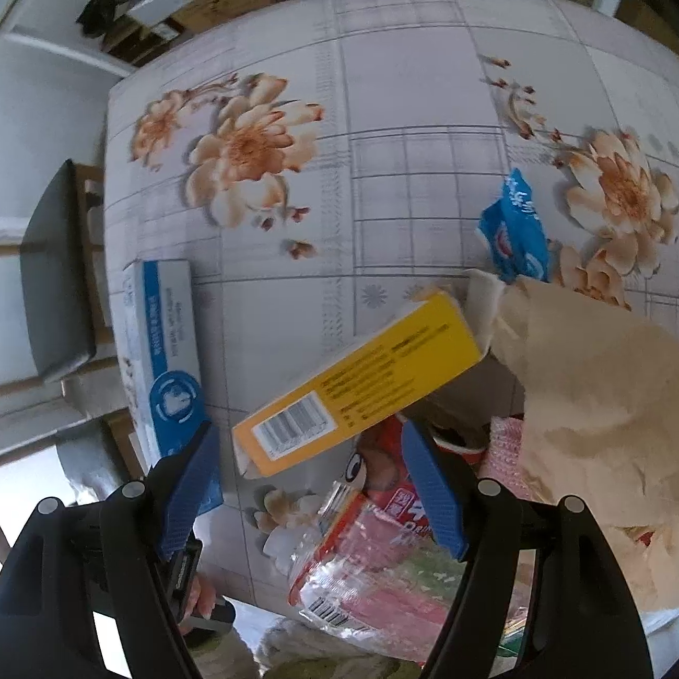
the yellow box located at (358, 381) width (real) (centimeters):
3.0
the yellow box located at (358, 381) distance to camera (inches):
5.1
